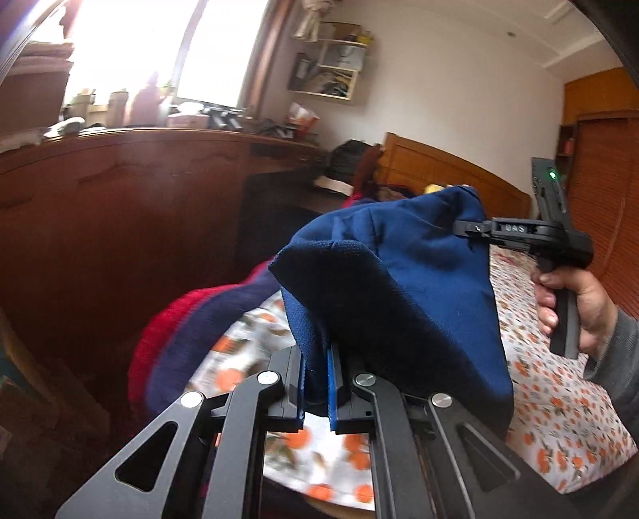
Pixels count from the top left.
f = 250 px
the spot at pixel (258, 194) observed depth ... 1.162 m.
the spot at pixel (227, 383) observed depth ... 0.208 m.
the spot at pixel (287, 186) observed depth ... 1.425 m.
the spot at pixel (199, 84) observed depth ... 0.999 m.
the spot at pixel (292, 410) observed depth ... 0.069 m.
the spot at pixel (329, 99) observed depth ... 1.774 m.
